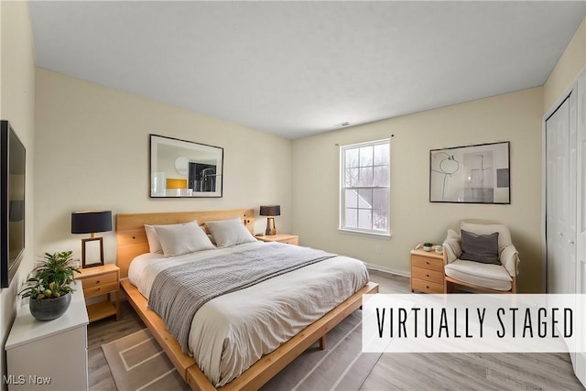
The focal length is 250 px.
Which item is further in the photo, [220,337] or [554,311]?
[554,311]

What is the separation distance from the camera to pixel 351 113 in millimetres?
3764

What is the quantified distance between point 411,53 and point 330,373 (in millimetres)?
2717

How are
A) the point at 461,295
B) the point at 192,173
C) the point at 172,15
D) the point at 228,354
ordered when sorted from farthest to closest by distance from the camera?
the point at 192,173, the point at 461,295, the point at 172,15, the point at 228,354

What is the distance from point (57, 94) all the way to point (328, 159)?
3883mm

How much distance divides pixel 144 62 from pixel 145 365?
2.65m

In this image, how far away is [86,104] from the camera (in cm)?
279

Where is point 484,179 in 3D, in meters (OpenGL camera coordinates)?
(2.47, 0.21, -3.21)

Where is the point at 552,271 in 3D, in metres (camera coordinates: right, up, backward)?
(2.63, -0.77, -2.53)

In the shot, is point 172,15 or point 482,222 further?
point 482,222

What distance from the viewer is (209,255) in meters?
3.03

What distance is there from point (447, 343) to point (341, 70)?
9.04 ft

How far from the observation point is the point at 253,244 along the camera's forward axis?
3648 mm

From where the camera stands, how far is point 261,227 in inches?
191

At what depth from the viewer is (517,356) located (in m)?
2.04

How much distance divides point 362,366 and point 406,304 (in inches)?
50.2

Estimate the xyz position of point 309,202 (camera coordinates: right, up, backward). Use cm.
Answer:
(33, -15, -520)

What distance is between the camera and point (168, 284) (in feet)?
7.11

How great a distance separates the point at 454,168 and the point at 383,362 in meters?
2.68

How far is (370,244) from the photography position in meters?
4.30

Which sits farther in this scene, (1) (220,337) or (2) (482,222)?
(2) (482,222)

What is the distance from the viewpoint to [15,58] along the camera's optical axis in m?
1.41

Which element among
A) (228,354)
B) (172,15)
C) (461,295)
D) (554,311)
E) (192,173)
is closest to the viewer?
(228,354)
